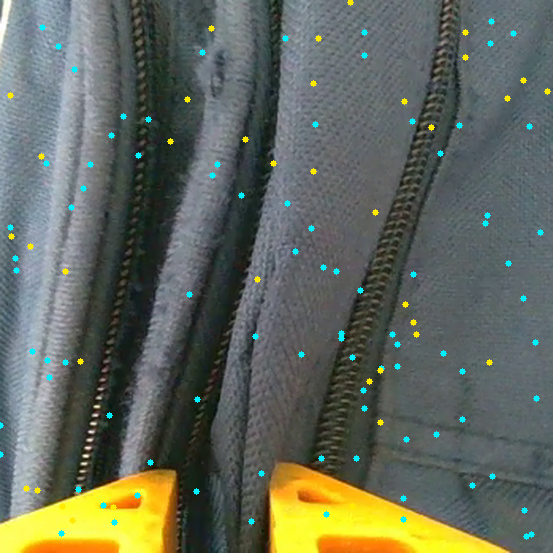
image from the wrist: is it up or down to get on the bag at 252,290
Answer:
up
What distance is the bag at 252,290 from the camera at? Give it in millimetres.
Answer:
~92 mm
